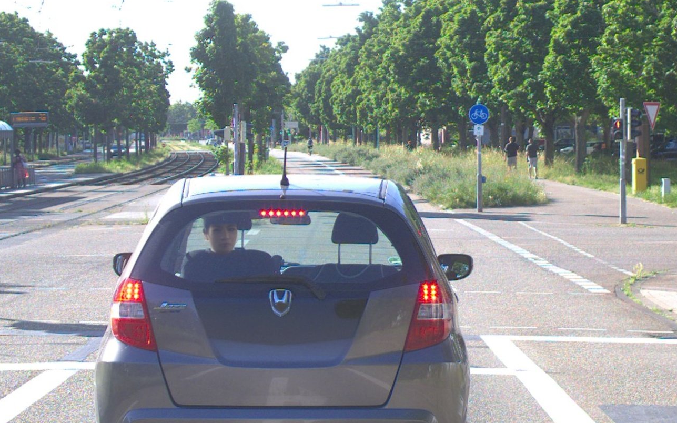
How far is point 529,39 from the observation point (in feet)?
259

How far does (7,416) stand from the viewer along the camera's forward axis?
11229 mm

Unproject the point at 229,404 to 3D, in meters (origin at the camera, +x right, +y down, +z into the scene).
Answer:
(-0.46, 0.81, 7.63)

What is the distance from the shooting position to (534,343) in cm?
1668

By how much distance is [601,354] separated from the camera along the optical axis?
1572cm

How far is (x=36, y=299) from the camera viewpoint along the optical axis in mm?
21628

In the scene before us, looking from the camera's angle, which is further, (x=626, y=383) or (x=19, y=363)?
(x=19, y=363)

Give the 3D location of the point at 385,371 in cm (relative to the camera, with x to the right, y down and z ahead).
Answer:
(20, 67, 765)

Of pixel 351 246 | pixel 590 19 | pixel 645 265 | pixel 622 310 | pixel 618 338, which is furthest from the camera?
pixel 590 19

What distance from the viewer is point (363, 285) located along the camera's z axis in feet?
29.8

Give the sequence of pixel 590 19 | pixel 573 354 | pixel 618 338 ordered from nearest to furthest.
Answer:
1. pixel 573 354
2. pixel 618 338
3. pixel 590 19

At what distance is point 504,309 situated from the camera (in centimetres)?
2078

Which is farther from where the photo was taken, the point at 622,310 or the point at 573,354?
the point at 622,310

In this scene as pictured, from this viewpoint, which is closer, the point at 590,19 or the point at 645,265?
the point at 645,265

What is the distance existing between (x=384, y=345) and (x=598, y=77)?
61024 mm

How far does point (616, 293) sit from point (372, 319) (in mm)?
16443

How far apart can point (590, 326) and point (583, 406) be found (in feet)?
21.8

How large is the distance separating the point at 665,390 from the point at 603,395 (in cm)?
69

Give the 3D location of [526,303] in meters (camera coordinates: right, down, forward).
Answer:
(2.25, 1.10, 21.56)

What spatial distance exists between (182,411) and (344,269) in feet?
5.75

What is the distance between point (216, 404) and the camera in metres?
7.63

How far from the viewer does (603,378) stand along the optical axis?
45.3 feet

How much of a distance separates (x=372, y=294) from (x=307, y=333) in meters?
0.32
